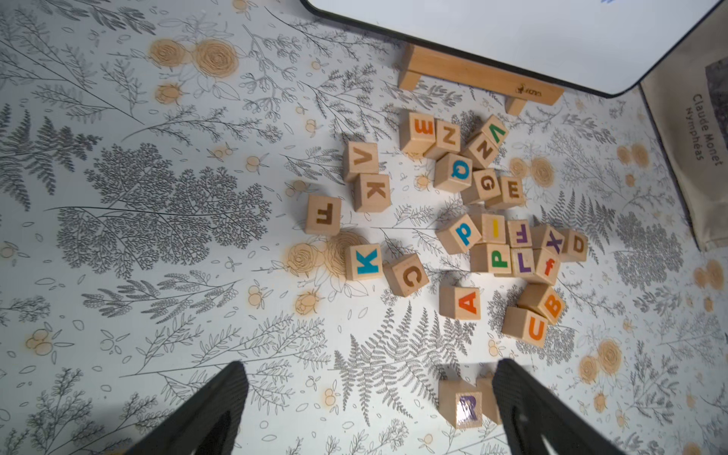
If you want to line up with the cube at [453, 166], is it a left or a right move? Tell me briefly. I'd say right.
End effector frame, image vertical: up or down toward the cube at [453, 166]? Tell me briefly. Move up in the image.
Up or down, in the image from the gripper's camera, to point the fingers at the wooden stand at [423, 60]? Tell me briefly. Looks like up.
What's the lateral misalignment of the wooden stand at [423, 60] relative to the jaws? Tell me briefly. 5.5 cm to the right.
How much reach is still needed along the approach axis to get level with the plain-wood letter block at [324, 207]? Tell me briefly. I'd say 14.8 cm.
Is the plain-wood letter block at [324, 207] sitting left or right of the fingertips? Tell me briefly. That's left.
